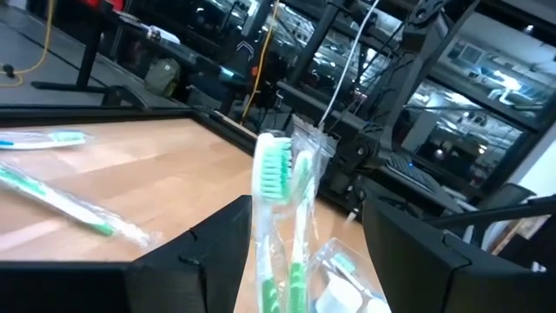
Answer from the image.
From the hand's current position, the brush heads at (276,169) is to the left.
